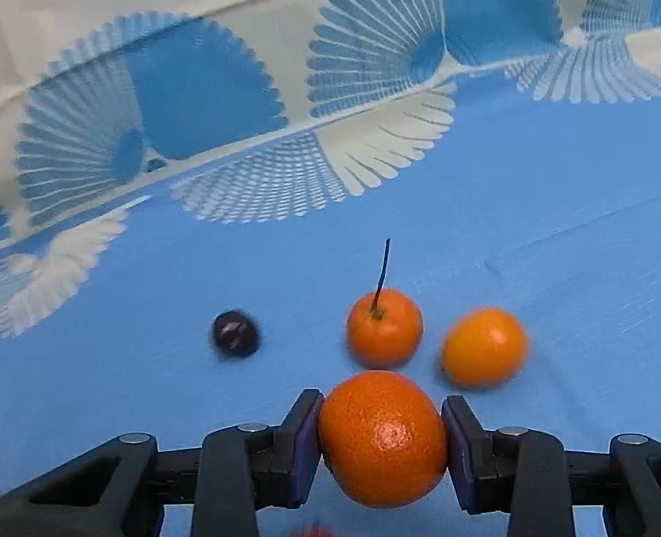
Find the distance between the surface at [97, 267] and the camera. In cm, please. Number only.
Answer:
40.9
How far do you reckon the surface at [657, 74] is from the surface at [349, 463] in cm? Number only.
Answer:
44.5
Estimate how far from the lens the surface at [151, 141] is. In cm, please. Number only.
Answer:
47.0
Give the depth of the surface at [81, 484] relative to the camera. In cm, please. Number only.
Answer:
7.9
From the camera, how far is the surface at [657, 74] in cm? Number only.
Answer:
38.7
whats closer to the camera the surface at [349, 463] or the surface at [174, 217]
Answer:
surface at [349, 463]
